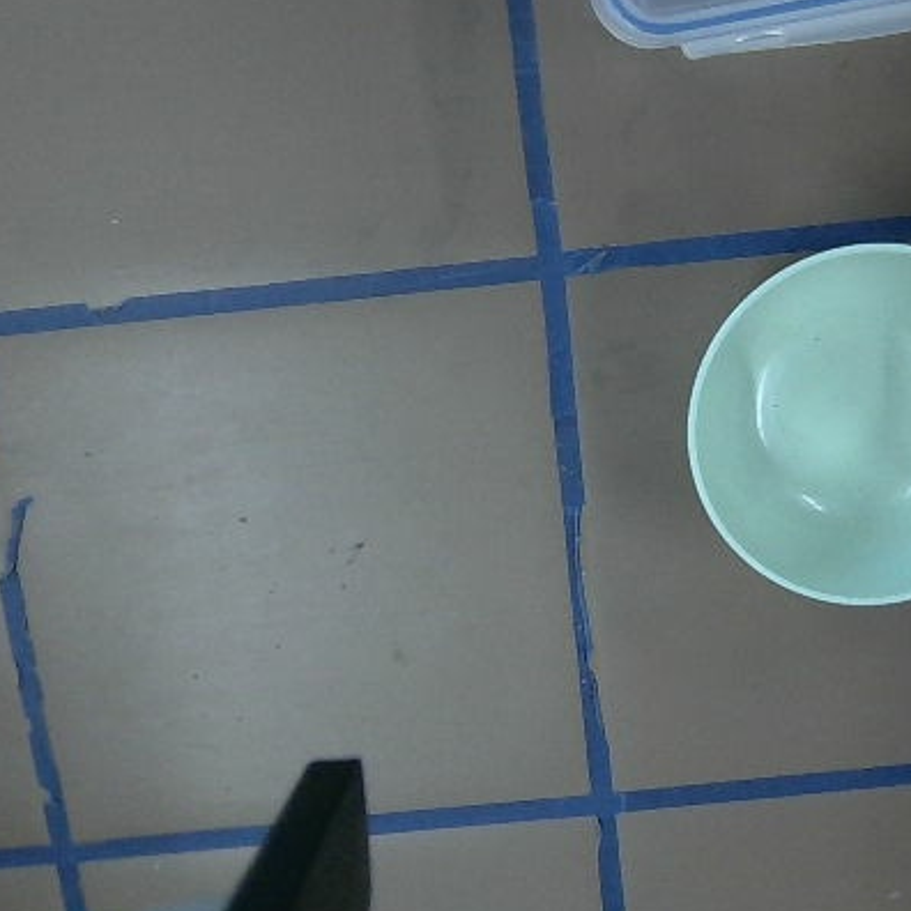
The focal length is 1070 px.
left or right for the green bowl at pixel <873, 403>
right

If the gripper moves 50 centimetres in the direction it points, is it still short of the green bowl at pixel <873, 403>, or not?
no

